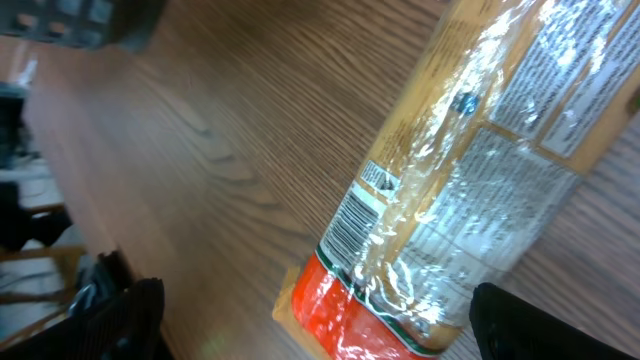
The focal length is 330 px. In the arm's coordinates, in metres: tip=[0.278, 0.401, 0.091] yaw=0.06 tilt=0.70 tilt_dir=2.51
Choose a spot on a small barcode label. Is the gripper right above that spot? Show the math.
Small barcode label: at (376, 176)
Going straight down, the gripper lands at: (395, 254)
Gap right in the image ≈ -0.012 m
Gap up in the image ≈ 0.037 m
Image right, in the arm's axes = (cos(yaw), sin(yaw)) = (cos(0.06), sin(0.06)) = (0.998, 0.060)
Image up, in the arm's axes = (-sin(yaw), cos(yaw)) = (-0.060, 0.998)
Move = gap right × image right + gap up × image up = -0.012 × (0.998, 0.060) + 0.037 × (-0.060, 0.998) = (-0.014, 0.036) m
Target = tip + move = (0.278, 0.401) + (-0.014, 0.036) = (0.264, 0.437) m
Distance to move = √((-0.014)² + 0.036²) = 0.039 m
Lined up (within 0.02 m)? 0.039 ≥ 0.02, so no
